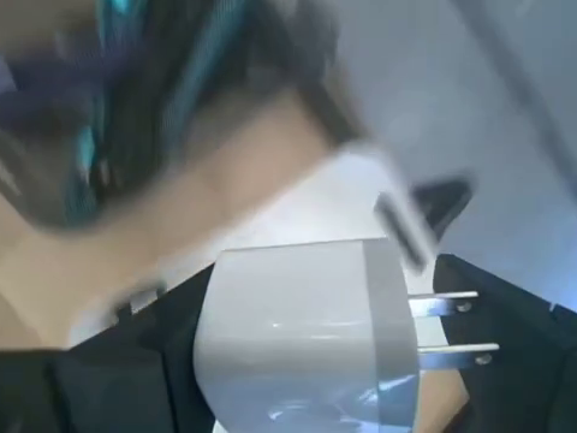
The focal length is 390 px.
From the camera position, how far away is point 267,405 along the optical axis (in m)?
0.07

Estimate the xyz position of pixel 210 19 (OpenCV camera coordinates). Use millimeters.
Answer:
(-50, -127, 252)

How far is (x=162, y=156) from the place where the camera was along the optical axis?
0.27 metres

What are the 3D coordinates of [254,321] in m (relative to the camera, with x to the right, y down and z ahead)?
(-0.007, 0.020, 0.075)

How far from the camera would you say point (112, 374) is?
0.05 meters

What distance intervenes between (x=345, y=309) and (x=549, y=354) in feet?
0.11

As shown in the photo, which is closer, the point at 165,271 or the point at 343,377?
the point at 343,377

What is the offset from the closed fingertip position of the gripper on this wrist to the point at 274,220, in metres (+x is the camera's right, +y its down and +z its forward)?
(-0.022, -0.016, 0.190)

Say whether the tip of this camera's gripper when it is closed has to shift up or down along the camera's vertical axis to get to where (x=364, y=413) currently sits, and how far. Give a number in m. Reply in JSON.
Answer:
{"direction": "down", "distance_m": 0.019}

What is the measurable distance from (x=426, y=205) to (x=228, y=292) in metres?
0.27

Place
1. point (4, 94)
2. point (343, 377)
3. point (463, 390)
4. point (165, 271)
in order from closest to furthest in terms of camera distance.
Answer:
1. point (343, 377)
2. point (4, 94)
3. point (165, 271)
4. point (463, 390)

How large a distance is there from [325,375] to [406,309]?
0.02 metres

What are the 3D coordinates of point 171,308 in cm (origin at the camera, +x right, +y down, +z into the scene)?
(-2.2, 1.7, 7.2)

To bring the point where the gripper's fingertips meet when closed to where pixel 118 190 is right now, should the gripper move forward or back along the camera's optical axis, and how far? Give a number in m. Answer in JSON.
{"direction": "forward", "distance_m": 0.142}

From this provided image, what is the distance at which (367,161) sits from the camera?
13.06 inches

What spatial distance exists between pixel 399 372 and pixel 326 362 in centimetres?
1.3

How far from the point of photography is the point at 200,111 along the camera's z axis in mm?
282

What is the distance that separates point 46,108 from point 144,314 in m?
0.20

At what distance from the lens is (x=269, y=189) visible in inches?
11.84

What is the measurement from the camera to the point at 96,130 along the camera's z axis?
0.23 meters

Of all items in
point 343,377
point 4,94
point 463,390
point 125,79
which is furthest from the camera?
point 463,390

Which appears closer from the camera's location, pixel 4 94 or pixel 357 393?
pixel 357 393

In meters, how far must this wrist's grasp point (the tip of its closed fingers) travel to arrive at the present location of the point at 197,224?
0.19

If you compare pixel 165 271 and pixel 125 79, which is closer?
pixel 125 79

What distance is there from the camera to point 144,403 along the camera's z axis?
0.181 feet

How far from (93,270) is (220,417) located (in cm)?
21.0

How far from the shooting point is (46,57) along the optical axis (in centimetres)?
21.7
